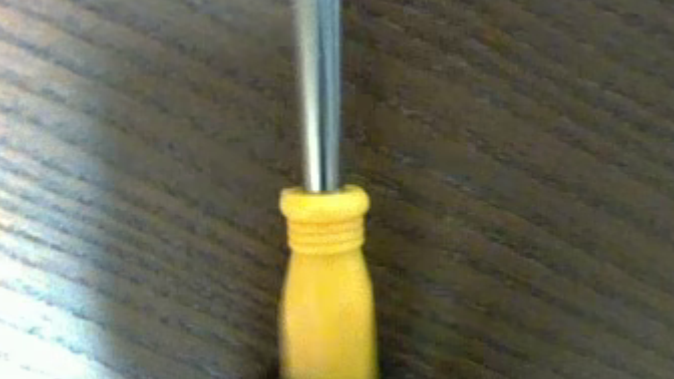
Can you estimate how far the spot at column 658, row 207 is from the spot at column 201, row 51 (cm)? Reply in plain English.

Straight-line distance, the spot at column 201, row 51 to the spot at column 658, row 207: 6.3 centimeters.

What depth does the camera see the spot at column 564, row 373 at (cm)? Use a full sentence.

The image puts the spot at column 564, row 373 at a depth of 9.0 centimeters.

What's the depth to the spot at column 658, row 207 (cm)? Use a full sentence.

Measured from the camera, the spot at column 658, row 207 is 8.5 centimeters away.

From the camera, how far is the spot at column 313, row 321 (cm)? Use a full sentence.

The camera's distance to the spot at column 313, row 321 comes out to 8.1 centimeters.

Is it more than 10 centimeters from the camera to the spot at column 185, row 187? Write 1 for yes and 0 for no.

0

